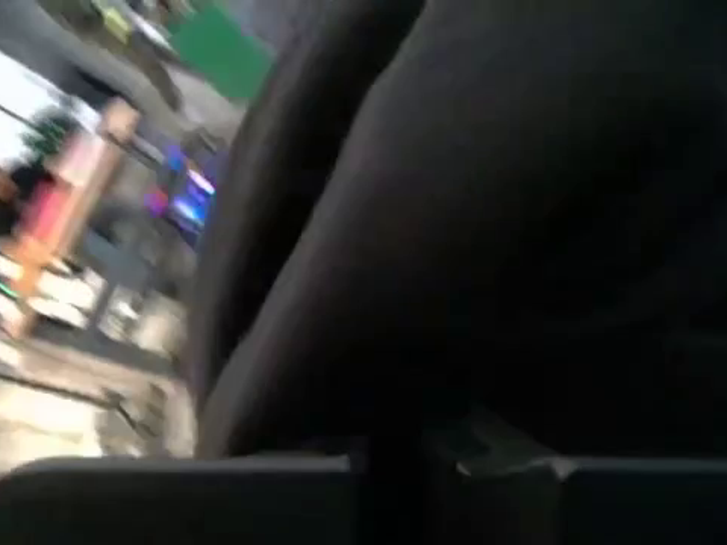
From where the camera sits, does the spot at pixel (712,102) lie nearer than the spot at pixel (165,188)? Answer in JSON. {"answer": true}
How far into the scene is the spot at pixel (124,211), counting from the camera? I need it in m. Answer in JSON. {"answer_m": 2.54}
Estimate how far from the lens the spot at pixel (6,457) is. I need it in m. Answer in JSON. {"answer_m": 2.52}
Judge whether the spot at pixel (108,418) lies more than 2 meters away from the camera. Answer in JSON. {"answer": true}
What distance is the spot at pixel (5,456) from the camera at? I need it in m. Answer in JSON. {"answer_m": 2.52}
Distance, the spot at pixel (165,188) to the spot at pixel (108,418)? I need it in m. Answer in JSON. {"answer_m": 1.42}
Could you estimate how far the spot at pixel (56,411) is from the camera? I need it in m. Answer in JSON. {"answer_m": 2.69}
